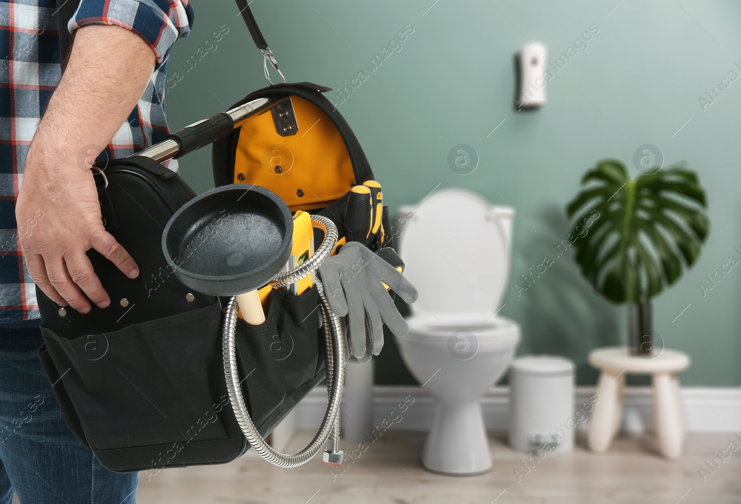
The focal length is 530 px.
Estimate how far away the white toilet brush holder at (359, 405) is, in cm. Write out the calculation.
Edges: (355, 359), (352, 441)
Physical span ~ 29.5 cm
Apparent span = sqrt((355 - 352)**2 + (441 - 359)**2) = 82 px
Distance = focal length * physical span / apparent span = 530 * 29.5 / 82 = 190.7 cm
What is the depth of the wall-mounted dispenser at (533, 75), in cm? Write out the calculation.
Edges: (532, 42), (531, 108)
Physical span ~ 23.9 cm
Apparent span = sqrt((532 - 531)**2 + (108 - 42)**2) = 66 px
Distance = focal length * physical span / apparent span = 530 * 23.9 / 66 = 191.9 cm
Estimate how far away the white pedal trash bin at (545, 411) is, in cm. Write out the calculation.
Edges: (541, 355), (541, 455)
Physical span ~ 33.1 cm
Apparent span = 455 - 355 = 100 px
Distance = focal length * physical span / apparent span = 530 * 33.1 / 100 = 175.4 cm
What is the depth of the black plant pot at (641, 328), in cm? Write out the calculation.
Edges: (641, 296), (643, 354)
Physical span ~ 20.0 cm
Apparent span = sqrt((643 - 641)**2 + (354 - 296)**2) = 58 px
Distance = focal length * physical span / apparent span = 530 * 20.0 / 58 = 182.8 cm
